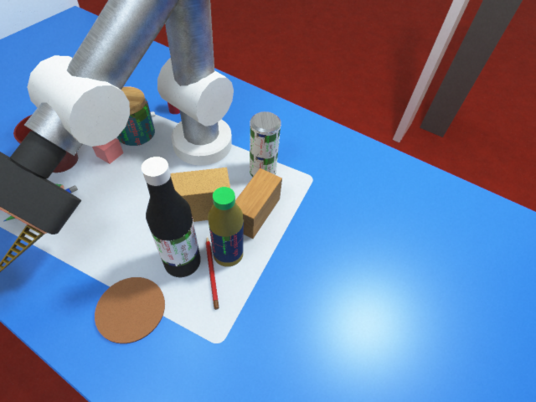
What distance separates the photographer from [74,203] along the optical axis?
0.506 meters

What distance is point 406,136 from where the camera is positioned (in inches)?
76.56

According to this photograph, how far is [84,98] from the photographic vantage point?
469 mm

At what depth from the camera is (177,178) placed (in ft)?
1.995

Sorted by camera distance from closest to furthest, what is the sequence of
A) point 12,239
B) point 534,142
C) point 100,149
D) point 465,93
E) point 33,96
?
1. point 33,96
2. point 12,239
3. point 100,149
4. point 465,93
5. point 534,142

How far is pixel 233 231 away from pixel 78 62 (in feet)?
1.000

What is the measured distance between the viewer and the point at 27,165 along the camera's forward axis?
18.91 inches

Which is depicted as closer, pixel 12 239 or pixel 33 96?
pixel 33 96

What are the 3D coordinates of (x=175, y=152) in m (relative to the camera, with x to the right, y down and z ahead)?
(-0.187, -0.099, 0.738)

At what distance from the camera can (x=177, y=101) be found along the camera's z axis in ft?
2.080

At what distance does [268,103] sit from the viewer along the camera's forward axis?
863mm

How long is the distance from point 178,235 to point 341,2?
9.510ft

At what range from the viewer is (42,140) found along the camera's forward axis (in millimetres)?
485

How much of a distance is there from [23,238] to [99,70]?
0.248 metres

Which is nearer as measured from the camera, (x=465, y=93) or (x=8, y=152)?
(x=8, y=152)

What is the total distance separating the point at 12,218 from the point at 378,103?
191.1 cm

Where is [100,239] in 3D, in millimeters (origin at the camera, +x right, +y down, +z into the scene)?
(-284, 65, 623)

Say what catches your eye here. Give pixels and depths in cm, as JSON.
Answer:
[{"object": "block", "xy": [109, 151], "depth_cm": 70.7}]
